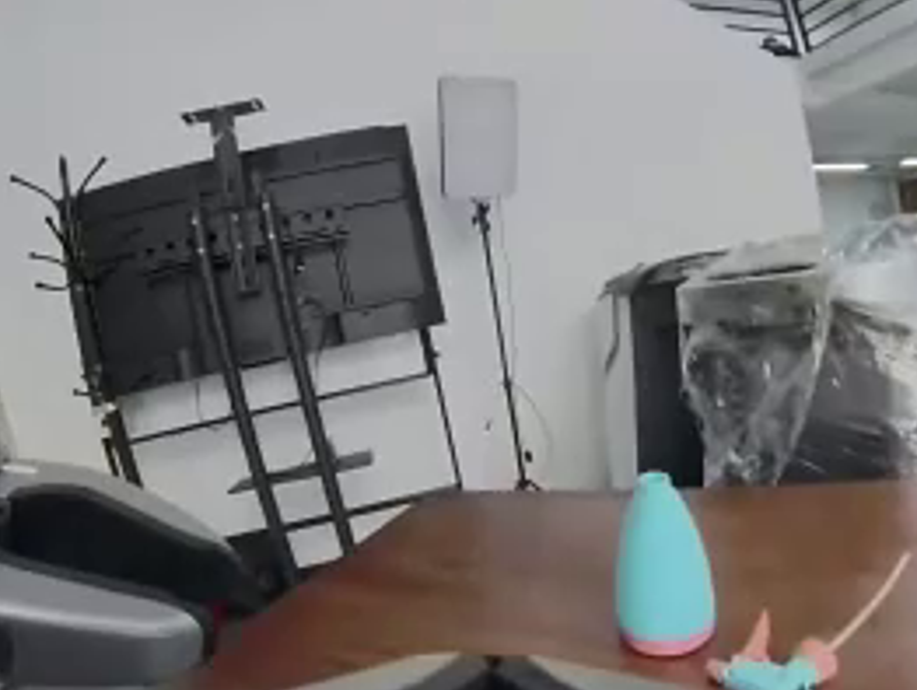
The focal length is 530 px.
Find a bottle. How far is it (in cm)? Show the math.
Location: (670, 611)
Endpoints: (617, 565), (708, 565)
Size in pixels = 708 - 617 = 91 px
True size ≈ 7.1 cm
Distance = focal length · true size / size in pixels = 530 · 7.1 / 91 = 41.4 cm
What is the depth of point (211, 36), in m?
1.482
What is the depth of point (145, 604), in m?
0.132
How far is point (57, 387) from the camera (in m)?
1.621
